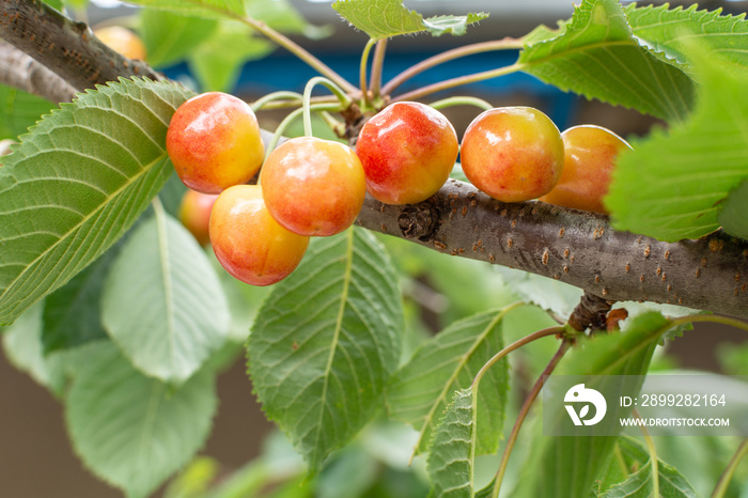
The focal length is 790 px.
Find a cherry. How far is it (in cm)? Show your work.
Position in the image: (313, 186)
Edge pixels: (263, 166), (362, 204)
Span in pixels = √((362 - 263)² + (204 - 166)²) = 106 px
True span ≈ 2.1 cm
Depth = focal length · true span / span in pixels = 790 · 2.1 / 106 = 15.7 cm
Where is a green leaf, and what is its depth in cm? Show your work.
Position in the image: (327, 342)
Edge pixels: (299, 451), (359, 229)
Span in pixels = √((359 - 299)² + (451 - 229)²) = 230 px
True span ≈ 6.4 cm
Depth = focal length · true span / span in pixels = 790 · 6.4 / 230 = 22.0 cm
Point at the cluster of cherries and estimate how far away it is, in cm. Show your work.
Position in the image: (375, 169)
Edge pixels: (189, 188), (625, 146)
Span in pixels = √((625 - 189)² + (188 - 146)²) = 438 px
True span ≈ 9.2 cm
Depth = focal length · true span / span in pixels = 790 · 9.2 / 438 = 16.6 cm
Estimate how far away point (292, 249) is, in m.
0.164
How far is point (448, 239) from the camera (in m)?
0.178
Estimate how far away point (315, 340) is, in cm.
21.9
